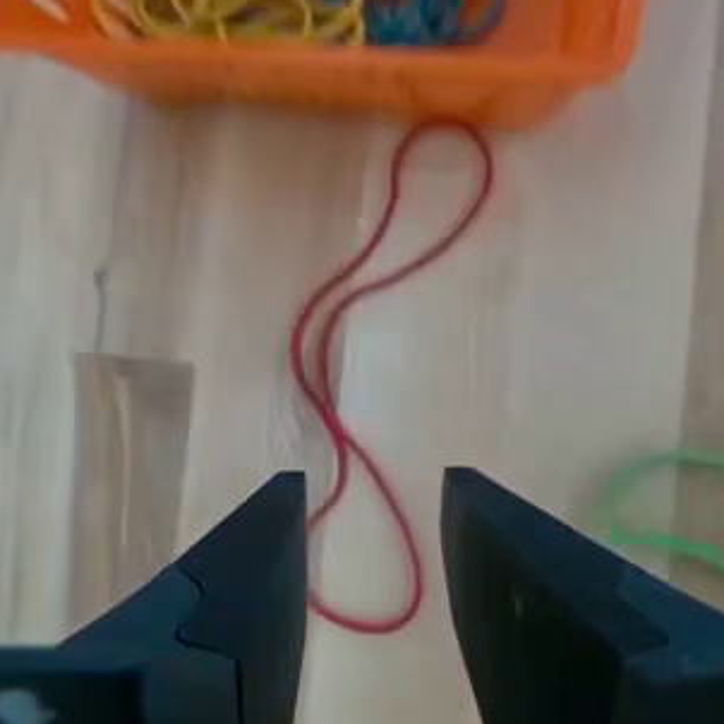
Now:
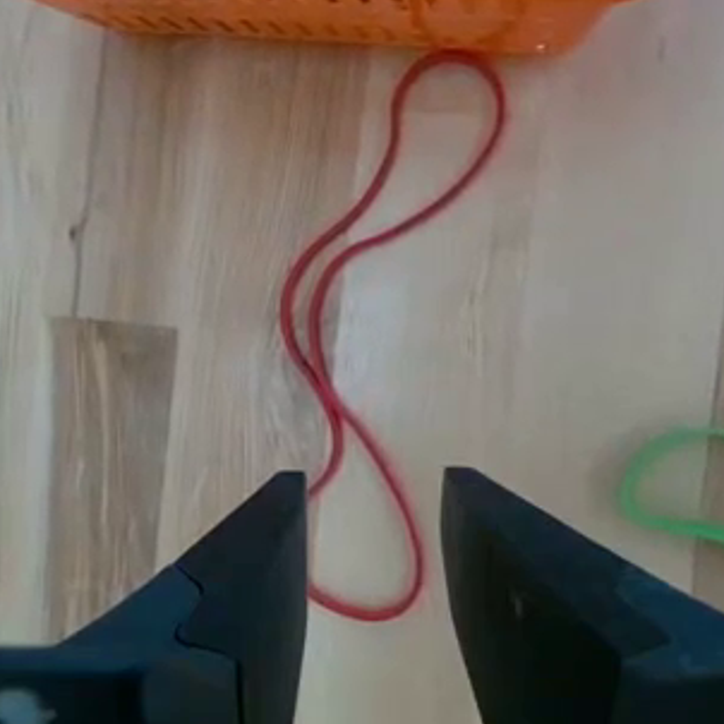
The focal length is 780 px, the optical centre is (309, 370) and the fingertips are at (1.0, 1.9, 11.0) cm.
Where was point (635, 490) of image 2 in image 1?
[614, 510]
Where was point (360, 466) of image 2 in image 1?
[364, 490]
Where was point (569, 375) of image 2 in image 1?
[553, 406]
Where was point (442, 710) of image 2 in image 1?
[442, 719]
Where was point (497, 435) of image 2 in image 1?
[489, 460]
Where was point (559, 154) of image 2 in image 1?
[541, 208]
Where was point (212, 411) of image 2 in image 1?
[225, 440]
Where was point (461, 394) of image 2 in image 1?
[455, 423]
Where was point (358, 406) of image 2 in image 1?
[362, 434]
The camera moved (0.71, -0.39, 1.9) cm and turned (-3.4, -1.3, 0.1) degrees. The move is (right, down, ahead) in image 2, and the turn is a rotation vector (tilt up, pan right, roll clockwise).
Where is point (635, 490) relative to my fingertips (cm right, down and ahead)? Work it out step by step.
Match in image 1: (614, 510)
Lens distortion: small
Without the rotation = (614, 510) rotated by (3.4, 1.3, -0.1) degrees = (632, 463)
Parallax in y = 463 - 490 = -27 px
Pixels from centre = 463 - 370 = 93 px
Depth = (focal length * move down - pixels from centre * move ahead) / parallax = (780 * (-0.39) - 93 * 1.9) / (-27) = (-304.2 - 176.7) / (-27) = -480.9 / (-27) = 17.8 cm
Right of the camera = (x - centre x) * depth / focal length = (635 - 309) * 17.8 / 780 = 7.4 cm
Down from the camera = (y - centre y) * depth / focal length = (490 - 370) * 17.8 / 780 = 2.7 cm
From the fingertips = (right, down, depth) - fingertips = (7.4, 2.7, 17.8) - (1.0, 1.9, 11.0) = (6.4, 0.8, 6.8) cm
Between the fingers? no
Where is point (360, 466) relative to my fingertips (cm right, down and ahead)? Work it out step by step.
Match in image 1: (364, 490)
Lens distortion: small
Without the rotation = (364, 490) rotated by (3.4, 1.3, -0.1) degrees = (382, 443)
Parallax in y = 443 - 466 = -23 px
Pixels from centre = 443 - 370 = 73 px
Depth = (focal length * move down - pixels from centre * move ahead) / parallax = (780 * (-0.39) - 73 * 1.9) / (-23) = (-304.2 - 138.7) / (-23) = -442.9 / (-23) = 19.3 cm
Right of the camera = (x - centre x) * depth / focal length = (360 - 309) * 19.3 / 780 = 1.3 cm
Down from the camera = (y - centre y) * depth / focal length = (466 - 370) * 19.3 / 780 = 2.4 cm
From the fingertips = (right, down, depth) - fingertips = (1.3, 2.4, 19.3) - (1.0, 1.9, 11.0) = (0.3, 0.5, 8.3) cm
Between the fingers? no
